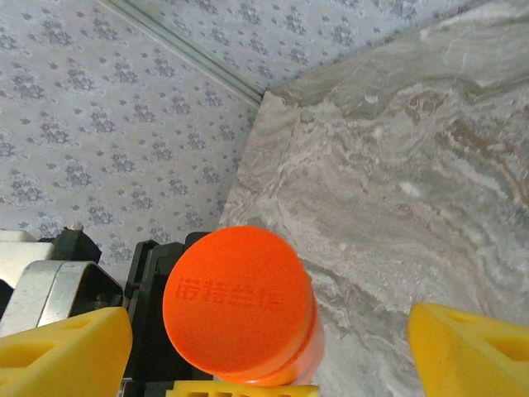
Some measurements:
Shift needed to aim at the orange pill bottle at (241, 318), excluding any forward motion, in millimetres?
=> To aim the arm at the orange pill bottle at (241, 318), jog it 7 mm to the left and 9 mm up.
